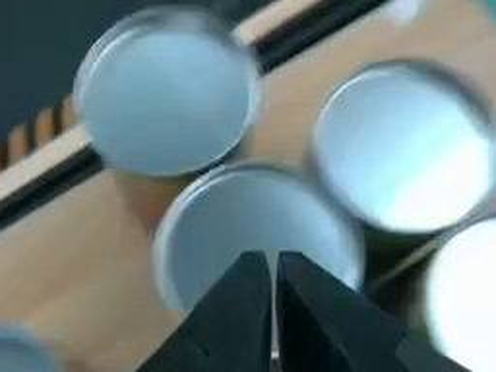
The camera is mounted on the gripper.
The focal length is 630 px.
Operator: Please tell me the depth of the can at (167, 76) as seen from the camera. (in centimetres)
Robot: about 24.5cm
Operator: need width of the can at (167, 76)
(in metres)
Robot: about 0.067m
